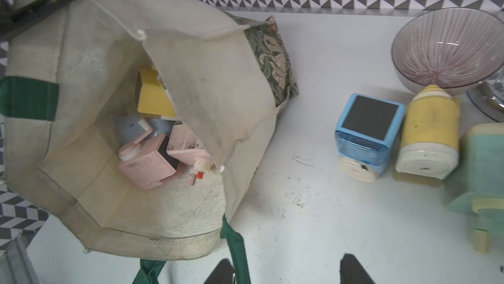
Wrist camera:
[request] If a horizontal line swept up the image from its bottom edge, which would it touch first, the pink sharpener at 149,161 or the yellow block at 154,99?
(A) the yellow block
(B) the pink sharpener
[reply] (B)
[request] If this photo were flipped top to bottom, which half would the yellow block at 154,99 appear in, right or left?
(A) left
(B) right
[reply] (A)
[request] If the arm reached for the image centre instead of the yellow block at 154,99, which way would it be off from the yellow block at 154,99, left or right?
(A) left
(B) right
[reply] (B)
